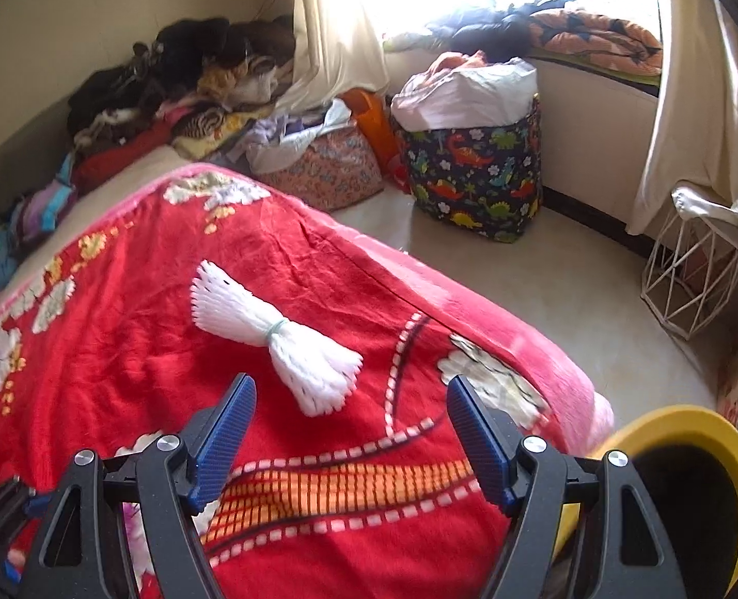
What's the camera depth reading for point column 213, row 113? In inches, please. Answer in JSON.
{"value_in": 48.2}

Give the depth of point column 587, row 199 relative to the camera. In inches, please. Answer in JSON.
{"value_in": 40.2}

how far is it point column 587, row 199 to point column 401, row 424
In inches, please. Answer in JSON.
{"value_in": 51.6}

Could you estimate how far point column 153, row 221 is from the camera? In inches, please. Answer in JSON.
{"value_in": 16.1}

